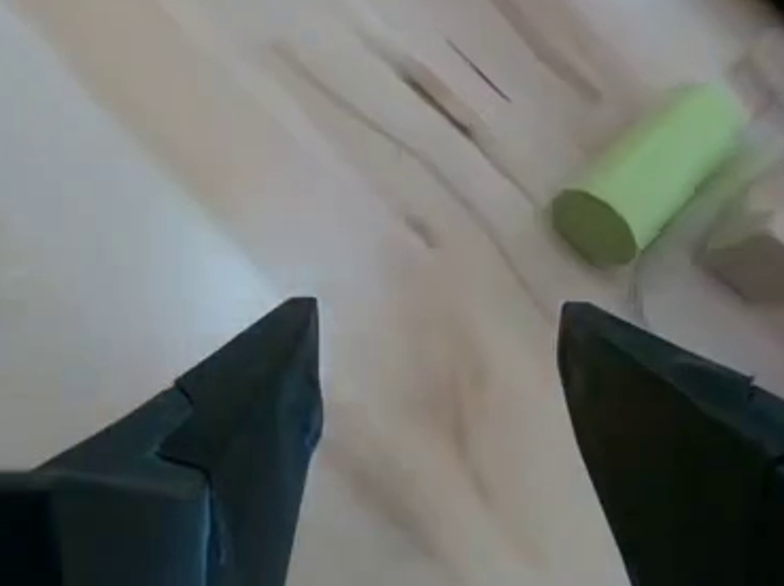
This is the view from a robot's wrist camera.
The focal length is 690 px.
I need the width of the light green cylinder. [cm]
2.7
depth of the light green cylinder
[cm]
19.7
